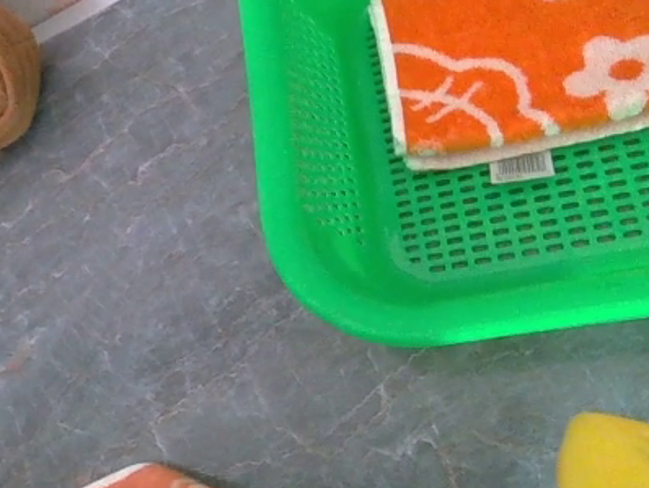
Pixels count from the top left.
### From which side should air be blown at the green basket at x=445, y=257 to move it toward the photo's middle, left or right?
right

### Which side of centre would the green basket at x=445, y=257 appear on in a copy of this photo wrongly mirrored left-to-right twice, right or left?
right

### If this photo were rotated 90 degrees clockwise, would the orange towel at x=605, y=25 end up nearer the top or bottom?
bottom

